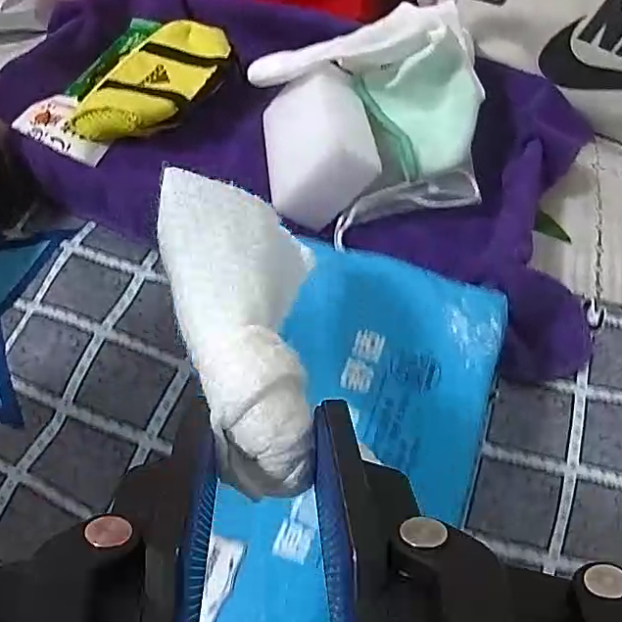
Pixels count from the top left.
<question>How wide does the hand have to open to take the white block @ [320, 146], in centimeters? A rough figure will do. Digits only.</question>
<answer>6</answer>
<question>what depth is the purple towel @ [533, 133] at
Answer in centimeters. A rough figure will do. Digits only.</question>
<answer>31</answer>
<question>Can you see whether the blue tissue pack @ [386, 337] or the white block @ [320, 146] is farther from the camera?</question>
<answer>white block</answer>
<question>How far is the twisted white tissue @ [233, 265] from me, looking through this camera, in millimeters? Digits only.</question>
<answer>135</answer>
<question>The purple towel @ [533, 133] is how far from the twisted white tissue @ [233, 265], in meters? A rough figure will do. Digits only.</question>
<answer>0.24</answer>
